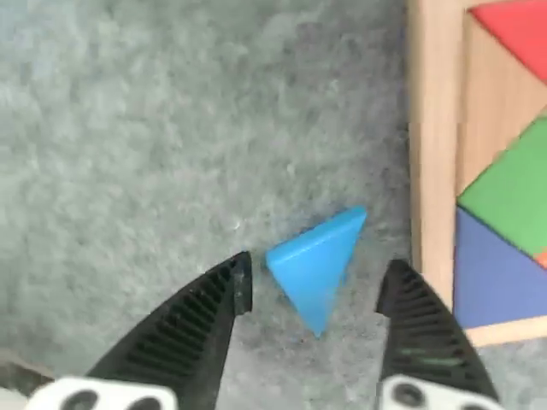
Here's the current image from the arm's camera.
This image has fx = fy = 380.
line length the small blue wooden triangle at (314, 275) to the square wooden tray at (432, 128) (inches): 2.2
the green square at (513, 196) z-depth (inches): 4.4
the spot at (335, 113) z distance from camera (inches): 4.3
